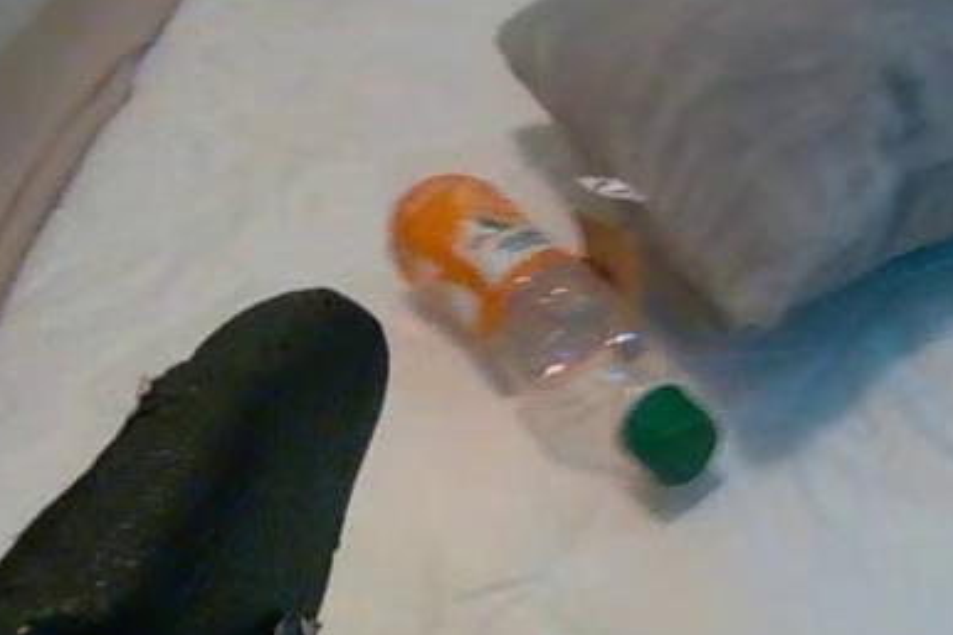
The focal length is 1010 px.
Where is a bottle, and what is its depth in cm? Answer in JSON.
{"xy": [601, 396], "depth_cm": 38.8}
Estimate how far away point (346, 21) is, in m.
0.769
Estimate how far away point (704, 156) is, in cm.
34.5
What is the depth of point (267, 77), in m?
0.704
